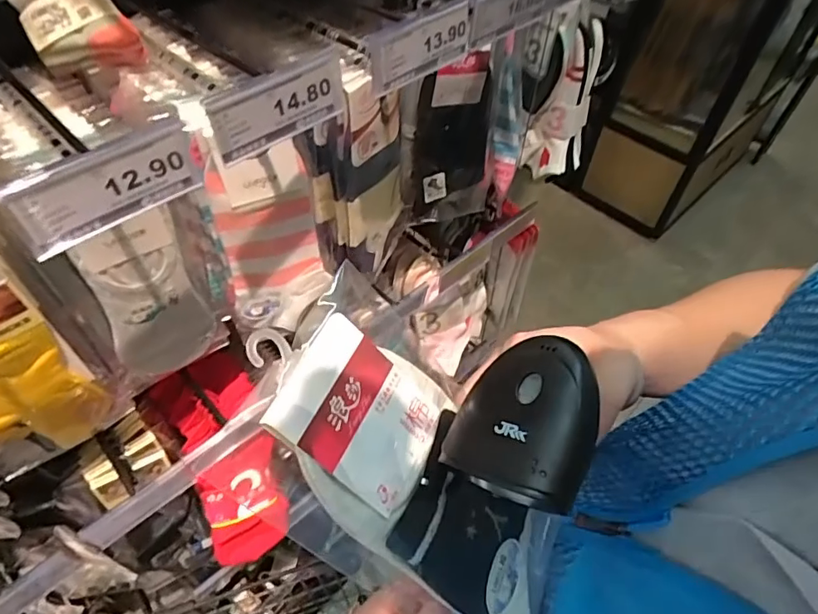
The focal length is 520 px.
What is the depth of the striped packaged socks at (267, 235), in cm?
48.5
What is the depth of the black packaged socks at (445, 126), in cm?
59.7
